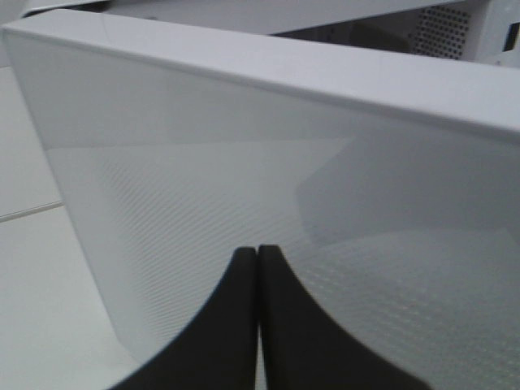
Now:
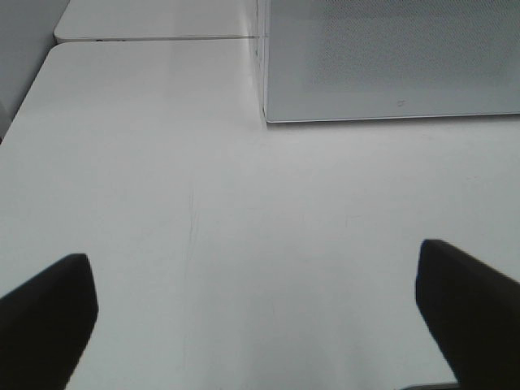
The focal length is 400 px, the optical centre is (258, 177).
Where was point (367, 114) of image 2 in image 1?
hidden
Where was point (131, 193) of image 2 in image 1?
out of view
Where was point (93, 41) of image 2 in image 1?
out of view
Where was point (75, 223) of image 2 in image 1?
out of view
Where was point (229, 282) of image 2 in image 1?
out of view
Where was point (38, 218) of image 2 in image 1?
out of view
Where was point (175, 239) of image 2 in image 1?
out of view
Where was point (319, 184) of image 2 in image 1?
out of view
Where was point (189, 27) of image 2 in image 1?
[13, 204]
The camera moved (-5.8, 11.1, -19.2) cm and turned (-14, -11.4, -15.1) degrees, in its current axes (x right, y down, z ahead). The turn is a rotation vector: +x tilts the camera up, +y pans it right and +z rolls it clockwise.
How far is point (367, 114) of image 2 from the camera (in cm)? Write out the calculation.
In image 1: hidden, so can't triangulate
Depth by eye ~ 54.0 cm
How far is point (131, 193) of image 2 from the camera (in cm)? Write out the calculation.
In image 1: out of view, so can't triangulate
Depth by eye ~ 47.3 cm
